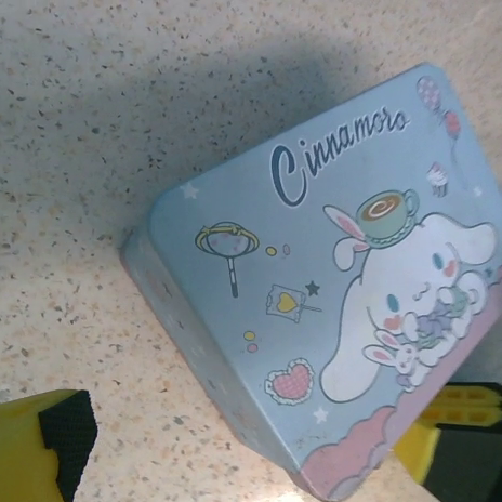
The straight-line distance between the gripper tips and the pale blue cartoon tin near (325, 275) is 7.5 cm.
